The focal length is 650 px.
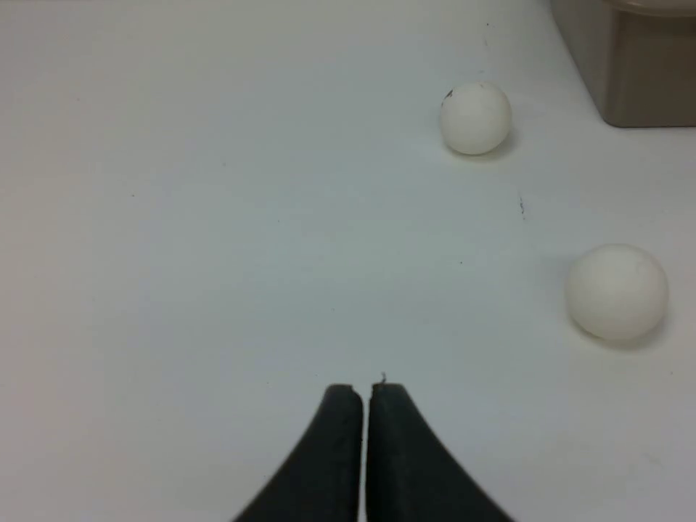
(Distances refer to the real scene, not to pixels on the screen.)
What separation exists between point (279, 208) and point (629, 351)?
183 millimetres

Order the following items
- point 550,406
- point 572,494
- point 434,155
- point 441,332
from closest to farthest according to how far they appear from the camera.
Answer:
1. point 572,494
2. point 550,406
3. point 441,332
4. point 434,155

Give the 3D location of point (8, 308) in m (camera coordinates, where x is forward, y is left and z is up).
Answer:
(0.296, 0.152, -0.021)

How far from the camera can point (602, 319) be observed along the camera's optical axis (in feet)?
0.912

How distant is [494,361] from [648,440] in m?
0.065

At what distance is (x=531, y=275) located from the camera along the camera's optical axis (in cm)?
31.2

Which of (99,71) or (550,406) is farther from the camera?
(99,71)

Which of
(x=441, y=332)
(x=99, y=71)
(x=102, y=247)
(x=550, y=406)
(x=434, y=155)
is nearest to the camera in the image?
(x=550, y=406)

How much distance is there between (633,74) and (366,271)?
7.35 inches

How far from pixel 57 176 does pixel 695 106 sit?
1.192ft

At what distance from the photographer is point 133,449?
24.7 centimetres

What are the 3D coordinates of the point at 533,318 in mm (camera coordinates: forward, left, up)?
(294, -83, -26)

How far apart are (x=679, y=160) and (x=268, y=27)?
0.298 metres

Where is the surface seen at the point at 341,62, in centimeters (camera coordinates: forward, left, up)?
(45.6, 0.5, 13.8)

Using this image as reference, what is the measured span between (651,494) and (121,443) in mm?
196

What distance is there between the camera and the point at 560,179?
0.365 m

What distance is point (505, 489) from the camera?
0.777ft

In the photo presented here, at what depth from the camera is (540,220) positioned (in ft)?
1.119

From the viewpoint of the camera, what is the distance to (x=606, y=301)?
0.275m

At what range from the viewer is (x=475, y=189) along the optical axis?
1.175 ft

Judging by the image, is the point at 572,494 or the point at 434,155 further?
the point at 434,155

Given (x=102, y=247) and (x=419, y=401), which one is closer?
(x=419, y=401)

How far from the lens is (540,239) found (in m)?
0.330
